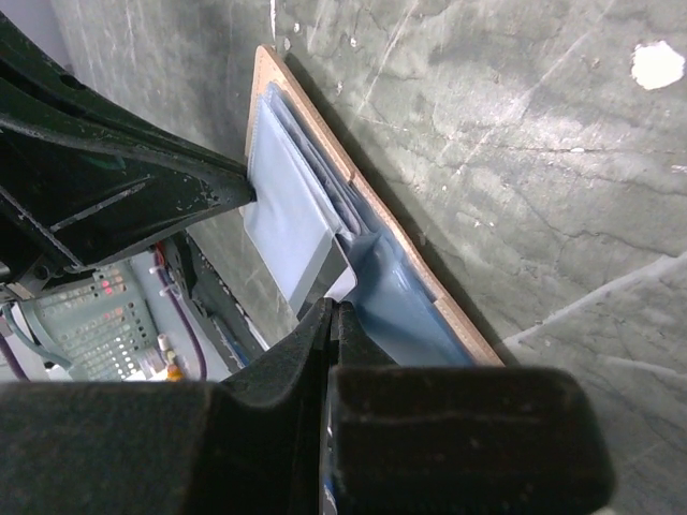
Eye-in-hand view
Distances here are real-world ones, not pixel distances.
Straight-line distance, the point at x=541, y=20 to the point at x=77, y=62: 58 centimetres.
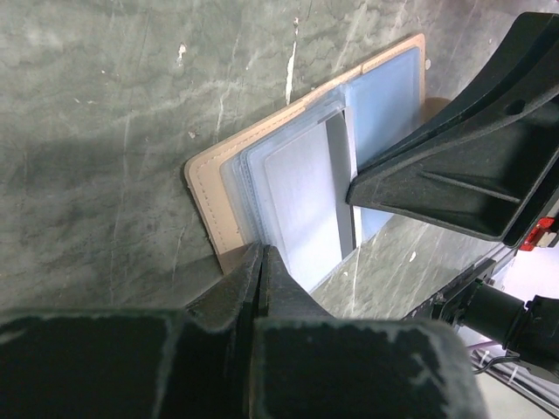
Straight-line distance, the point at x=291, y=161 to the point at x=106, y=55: 8 centimetres.
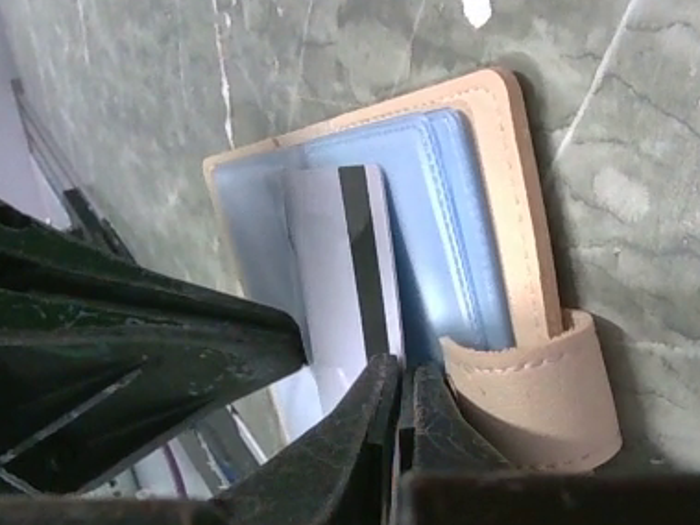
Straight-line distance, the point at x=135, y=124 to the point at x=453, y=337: 26 centimetres.
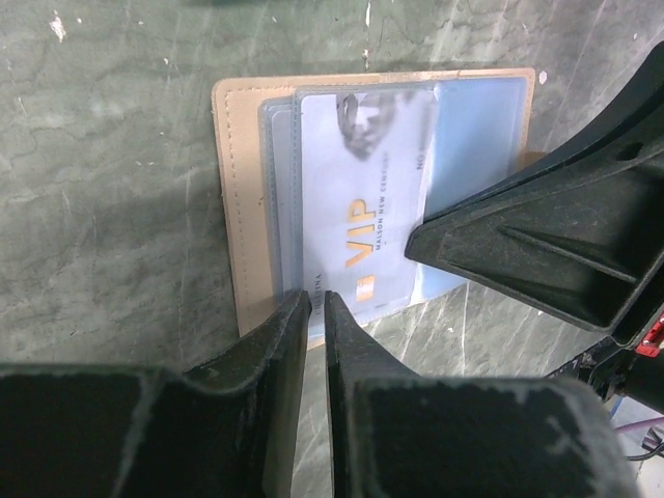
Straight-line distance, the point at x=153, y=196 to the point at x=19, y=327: 5 centimetres.
